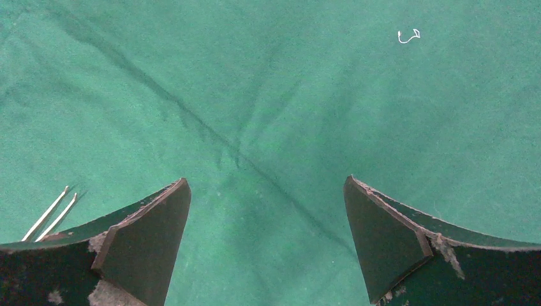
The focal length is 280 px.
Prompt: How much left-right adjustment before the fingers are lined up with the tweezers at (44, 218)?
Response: 16.4cm to the left

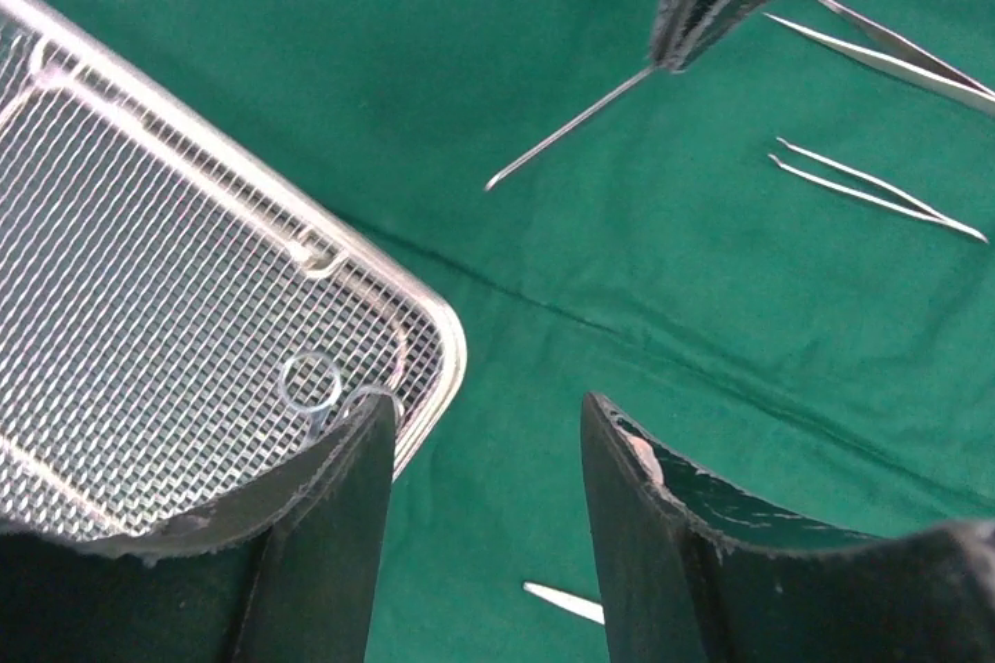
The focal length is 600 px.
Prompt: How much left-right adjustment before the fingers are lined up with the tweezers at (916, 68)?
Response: 18.7cm to the right

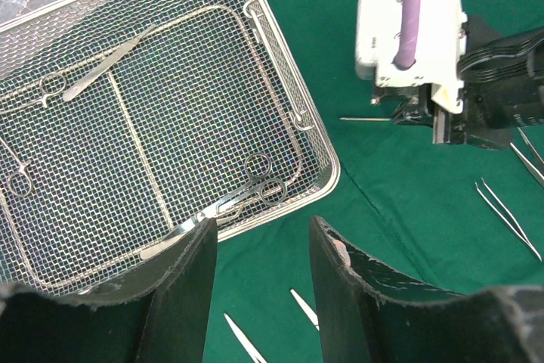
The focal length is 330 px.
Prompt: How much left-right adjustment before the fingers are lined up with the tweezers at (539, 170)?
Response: 28.4cm to the right

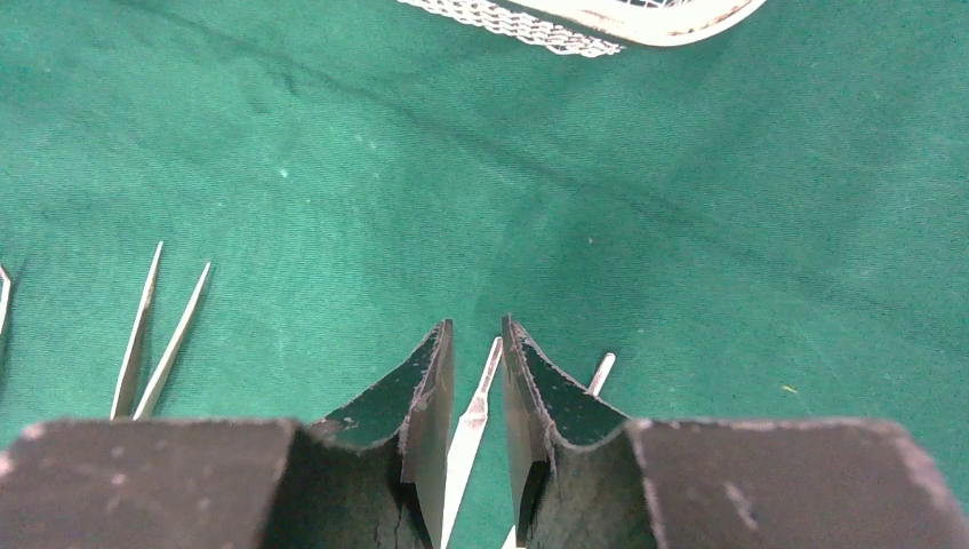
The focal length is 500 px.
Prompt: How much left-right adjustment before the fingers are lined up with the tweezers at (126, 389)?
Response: 12.9cm to the left

